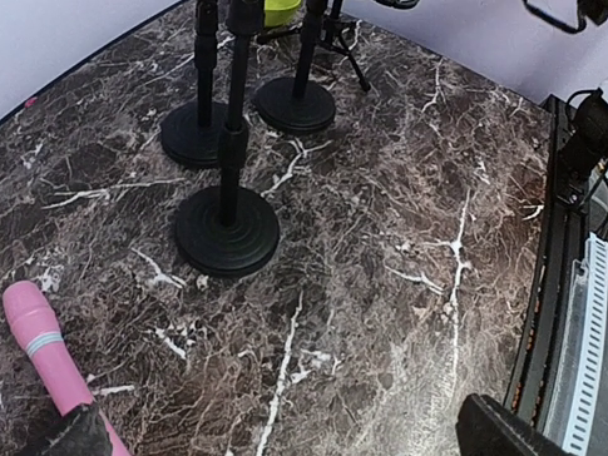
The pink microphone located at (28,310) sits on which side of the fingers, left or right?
left
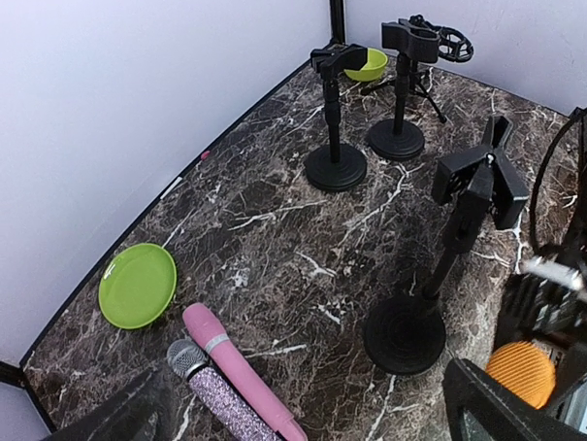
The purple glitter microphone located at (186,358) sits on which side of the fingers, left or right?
left
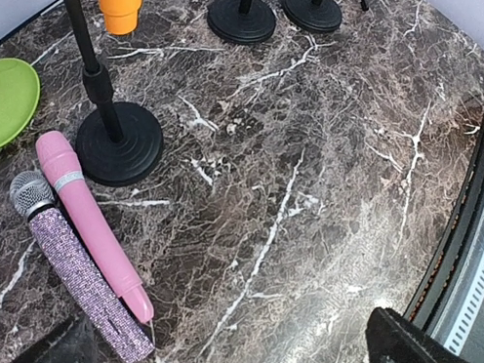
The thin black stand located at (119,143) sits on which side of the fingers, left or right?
left
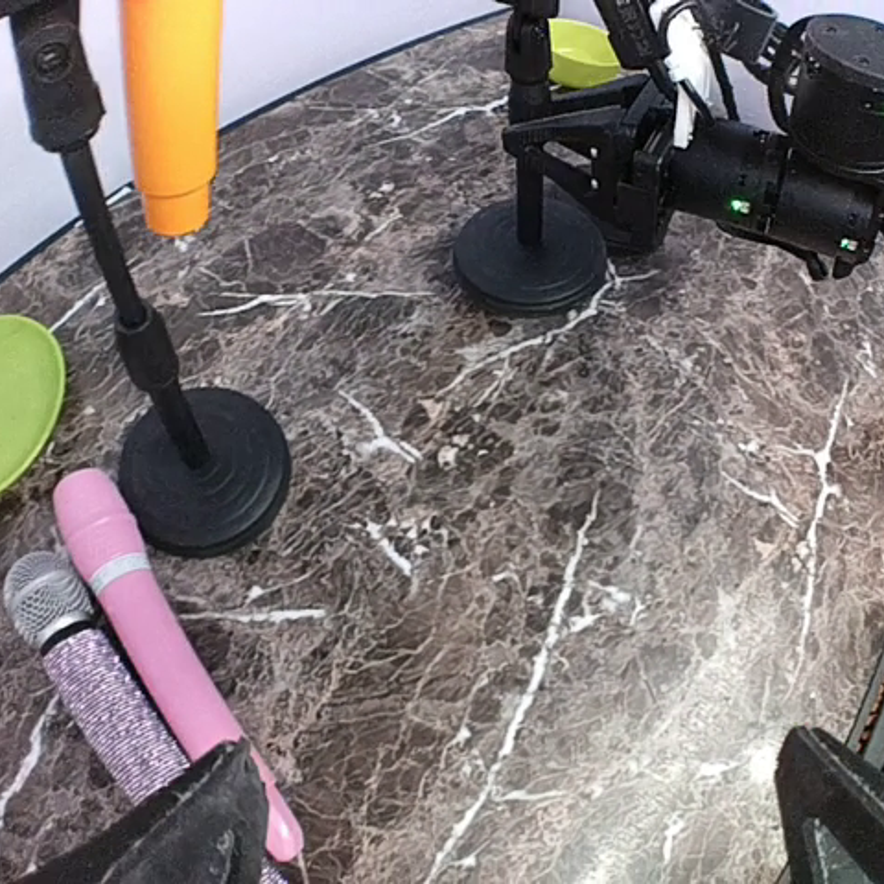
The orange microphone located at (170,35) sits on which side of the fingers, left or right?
left
